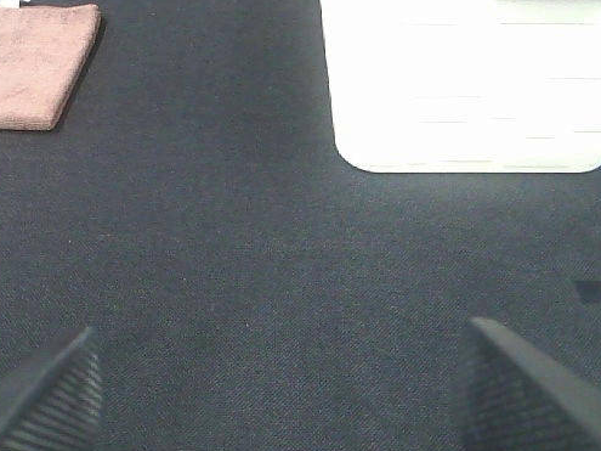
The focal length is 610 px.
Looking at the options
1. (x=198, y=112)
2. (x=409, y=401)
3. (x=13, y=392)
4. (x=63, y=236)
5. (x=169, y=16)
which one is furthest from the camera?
(x=169, y=16)

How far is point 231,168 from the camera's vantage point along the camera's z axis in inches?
18.52

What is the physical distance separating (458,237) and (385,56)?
143 millimetres

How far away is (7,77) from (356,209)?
31.9cm

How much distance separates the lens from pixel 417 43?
14.31 inches

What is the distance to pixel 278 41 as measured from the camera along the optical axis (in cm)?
57.1

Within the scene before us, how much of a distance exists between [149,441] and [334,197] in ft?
0.701

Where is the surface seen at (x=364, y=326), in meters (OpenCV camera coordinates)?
(0.041, 0.064, 0.393)

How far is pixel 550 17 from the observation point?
349mm

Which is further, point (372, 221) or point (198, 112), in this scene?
point (198, 112)

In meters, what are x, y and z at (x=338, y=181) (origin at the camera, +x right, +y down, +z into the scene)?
(0.029, -0.034, 0.467)

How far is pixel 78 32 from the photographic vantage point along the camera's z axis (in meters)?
0.551

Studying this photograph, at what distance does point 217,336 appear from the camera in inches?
15.08

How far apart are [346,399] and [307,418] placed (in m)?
0.026

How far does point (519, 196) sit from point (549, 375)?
395mm

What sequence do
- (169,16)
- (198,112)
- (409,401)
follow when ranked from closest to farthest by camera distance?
(409,401), (198,112), (169,16)

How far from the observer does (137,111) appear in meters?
0.504

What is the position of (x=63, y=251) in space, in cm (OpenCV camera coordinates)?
(-16.4, 1.8, 41.6)

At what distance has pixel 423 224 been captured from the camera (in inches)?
17.56

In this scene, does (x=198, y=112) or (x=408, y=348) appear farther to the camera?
(x=198, y=112)

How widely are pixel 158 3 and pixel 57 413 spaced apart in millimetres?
574

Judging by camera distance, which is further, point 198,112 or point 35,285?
point 198,112

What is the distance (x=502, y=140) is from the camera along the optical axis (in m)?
0.439
